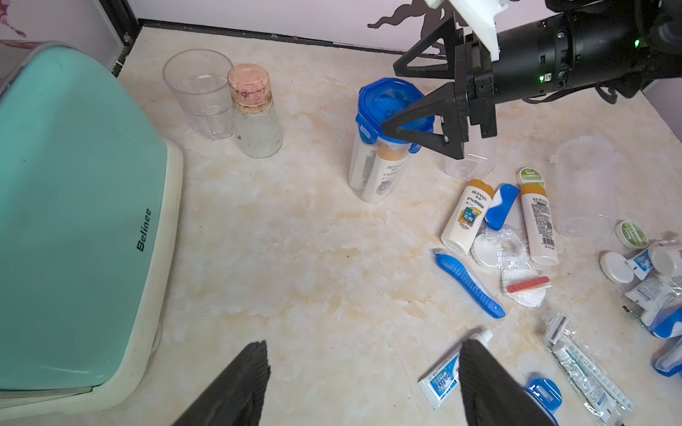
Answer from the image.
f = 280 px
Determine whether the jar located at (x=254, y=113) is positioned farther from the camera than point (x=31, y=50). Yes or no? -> yes
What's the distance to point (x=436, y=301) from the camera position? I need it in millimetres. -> about 358 millimetres
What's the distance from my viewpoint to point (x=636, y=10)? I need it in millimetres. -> about 173 millimetres
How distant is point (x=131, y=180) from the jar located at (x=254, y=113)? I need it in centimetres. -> about 14.5 centimetres
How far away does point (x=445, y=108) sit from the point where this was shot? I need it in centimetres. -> about 21.9 centimetres
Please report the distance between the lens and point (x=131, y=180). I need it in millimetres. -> about 287 millimetres
